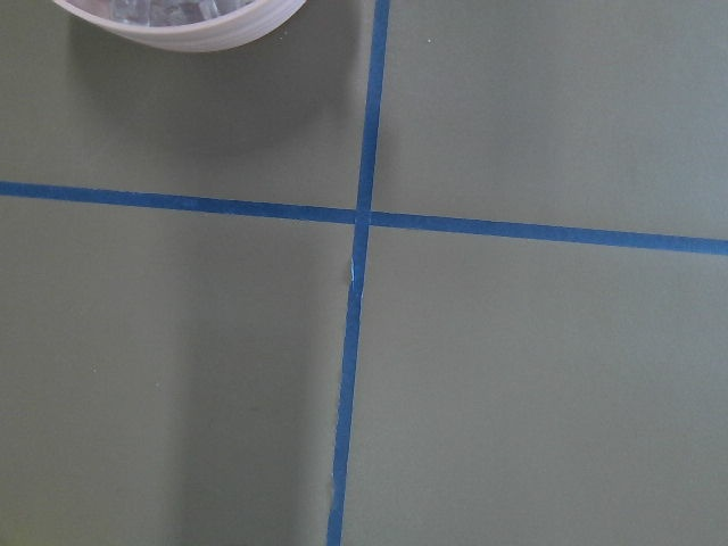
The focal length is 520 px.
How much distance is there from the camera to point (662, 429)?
14.12 inches

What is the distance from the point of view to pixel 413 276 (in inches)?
14.29

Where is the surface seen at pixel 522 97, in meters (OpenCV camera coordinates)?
(0.109, -0.119, 0.360)

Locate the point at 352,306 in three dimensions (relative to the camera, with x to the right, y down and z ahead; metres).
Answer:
(-0.008, 0.025, 0.364)

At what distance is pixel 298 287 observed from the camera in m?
0.365

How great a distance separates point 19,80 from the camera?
0.371 metres

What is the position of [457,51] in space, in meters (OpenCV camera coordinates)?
(0.064, -0.151, 0.361)

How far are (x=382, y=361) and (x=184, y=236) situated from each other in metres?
0.164

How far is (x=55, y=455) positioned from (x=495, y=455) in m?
0.310

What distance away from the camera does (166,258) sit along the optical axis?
36.8 centimetres

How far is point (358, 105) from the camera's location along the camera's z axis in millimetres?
364

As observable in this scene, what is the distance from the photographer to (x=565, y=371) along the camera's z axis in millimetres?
360

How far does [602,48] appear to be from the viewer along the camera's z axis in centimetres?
35.9

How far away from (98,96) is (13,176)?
84 mm

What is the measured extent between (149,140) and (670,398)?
403 mm

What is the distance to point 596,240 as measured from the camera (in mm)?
359

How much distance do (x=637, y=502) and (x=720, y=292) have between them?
0.507 feet

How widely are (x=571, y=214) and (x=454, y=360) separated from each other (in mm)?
128
